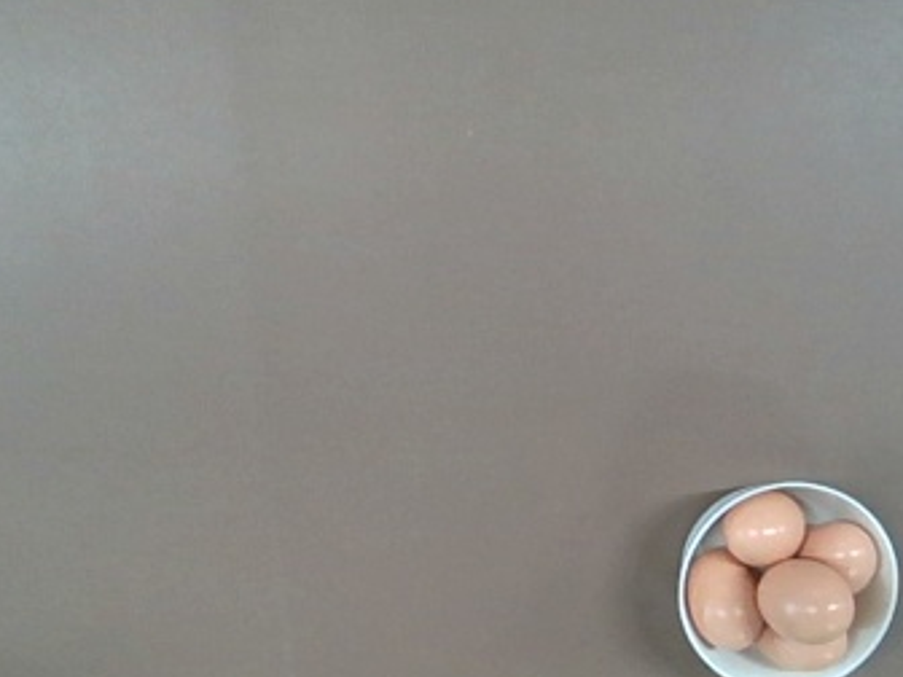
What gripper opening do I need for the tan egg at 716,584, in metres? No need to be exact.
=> approximately 0.04 m
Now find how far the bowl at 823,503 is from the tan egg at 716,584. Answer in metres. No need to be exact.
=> approximately 0.08 m
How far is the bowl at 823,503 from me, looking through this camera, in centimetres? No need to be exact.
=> approximately 57 cm
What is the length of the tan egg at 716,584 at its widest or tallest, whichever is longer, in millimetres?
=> approximately 51 mm
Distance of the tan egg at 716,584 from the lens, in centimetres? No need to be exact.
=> approximately 56 cm
